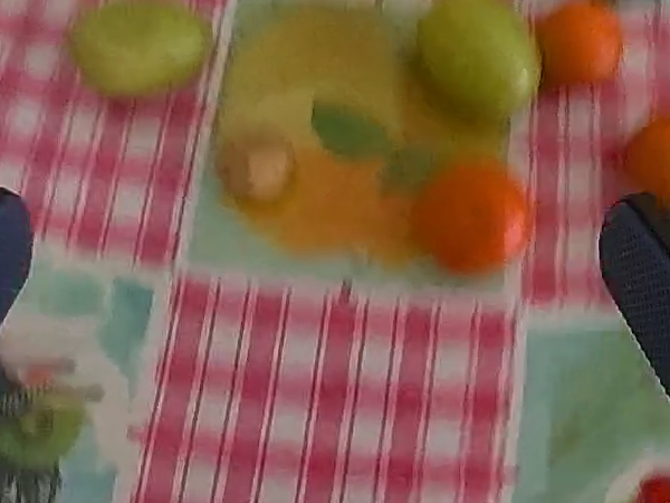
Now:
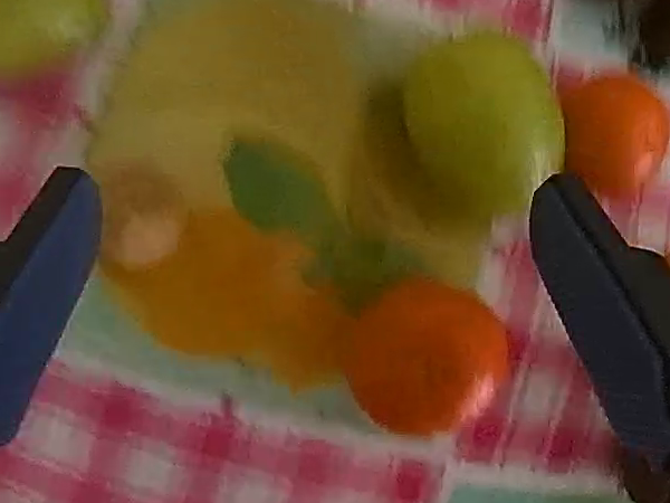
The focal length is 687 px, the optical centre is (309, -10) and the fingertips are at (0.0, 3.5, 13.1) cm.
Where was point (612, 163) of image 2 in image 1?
[581, 69]
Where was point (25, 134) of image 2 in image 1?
[171, 135]
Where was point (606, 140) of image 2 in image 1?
[573, 53]
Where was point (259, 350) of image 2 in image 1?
[360, 242]
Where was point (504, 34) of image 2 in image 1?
out of view
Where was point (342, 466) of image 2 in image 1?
[438, 319]
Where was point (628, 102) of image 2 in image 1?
[586, 24]
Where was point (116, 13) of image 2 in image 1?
[219, 41]
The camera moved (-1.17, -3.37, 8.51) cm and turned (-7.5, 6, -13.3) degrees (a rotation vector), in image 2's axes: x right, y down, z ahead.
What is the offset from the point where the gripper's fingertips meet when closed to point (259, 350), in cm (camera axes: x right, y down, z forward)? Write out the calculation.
Same point in image 1: (360, 242)
Lens distortion: too large to triangulate
Depth ≈ 15.9 cm
Right of the camera ≈ -1.3 cm
Down from the camera ≈ 9.2 cm
Offset = (right, down, depth) - fingertips = (-1.3, 9.2, 15.9) - (0.0, 3.5, 13.1) = (-1.3, 5.7, 2.8) cm
If I closed now, would that point be between the fingertips? no
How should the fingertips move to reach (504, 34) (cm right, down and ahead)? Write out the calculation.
Same point in image 1: out of view, so can't triangulate
Depth ≈ 16.7 cm
Right of the camera ≈ 4.9 cm
Down from the camera ≈ 1.1 cm
Offset = (right, down, depth) - fingertips = (4.9, 1.1, 16.7) - (0.0, 3.5, 13.1) = (4.9, -2.4, 3.6) cm
If I closed now, would that point be between the fingertips? no
